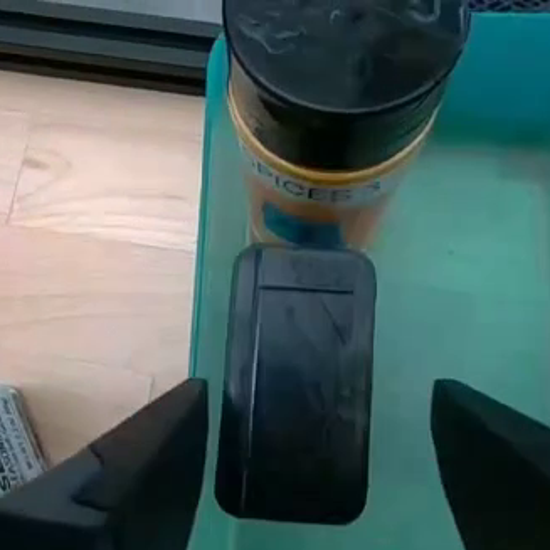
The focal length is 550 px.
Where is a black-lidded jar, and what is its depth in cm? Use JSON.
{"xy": [342, 64], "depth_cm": 9.3}
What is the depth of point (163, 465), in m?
0.076
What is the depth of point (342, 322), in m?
0.112
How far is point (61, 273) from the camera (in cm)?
20.3
